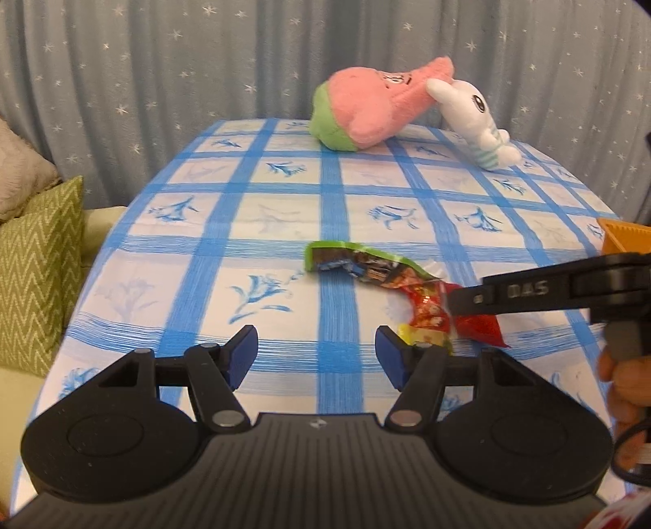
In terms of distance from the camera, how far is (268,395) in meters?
0.171

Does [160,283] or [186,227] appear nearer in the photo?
[160,283]

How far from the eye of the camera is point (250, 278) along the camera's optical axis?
0.798ft

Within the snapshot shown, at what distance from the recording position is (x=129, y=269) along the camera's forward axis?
0.242m

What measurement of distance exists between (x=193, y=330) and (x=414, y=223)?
0.233 meters

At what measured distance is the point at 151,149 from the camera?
2.175 feet

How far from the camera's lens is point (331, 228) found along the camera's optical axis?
0.963ft

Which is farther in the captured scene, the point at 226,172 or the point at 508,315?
the point at 226,172

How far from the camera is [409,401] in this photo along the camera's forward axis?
0.066 metres

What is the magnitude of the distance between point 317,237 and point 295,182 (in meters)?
0.110

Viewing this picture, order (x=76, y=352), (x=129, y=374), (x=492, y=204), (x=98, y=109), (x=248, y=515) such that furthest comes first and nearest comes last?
(x=98, y=109), (x=492, y=204), (x=76, y=352), (x=129, y=374), (x=248, y=515)

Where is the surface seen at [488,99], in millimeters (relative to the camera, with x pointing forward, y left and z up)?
(553, -397, 366)

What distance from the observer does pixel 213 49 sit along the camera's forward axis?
1.691 feet

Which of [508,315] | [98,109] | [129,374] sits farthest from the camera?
[98,109]

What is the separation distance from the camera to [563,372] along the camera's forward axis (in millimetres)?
170

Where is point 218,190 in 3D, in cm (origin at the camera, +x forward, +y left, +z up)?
(34.6, 11.9, 8.0)

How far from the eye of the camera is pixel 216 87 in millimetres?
577

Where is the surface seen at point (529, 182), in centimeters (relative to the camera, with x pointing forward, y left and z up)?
(41.8, -36.3, 12.9)

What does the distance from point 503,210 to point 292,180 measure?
0.274 m

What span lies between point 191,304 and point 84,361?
10.1 centimetres

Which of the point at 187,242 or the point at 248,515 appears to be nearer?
the point at 248,515

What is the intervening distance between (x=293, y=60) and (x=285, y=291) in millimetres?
550

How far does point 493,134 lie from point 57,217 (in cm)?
85.7
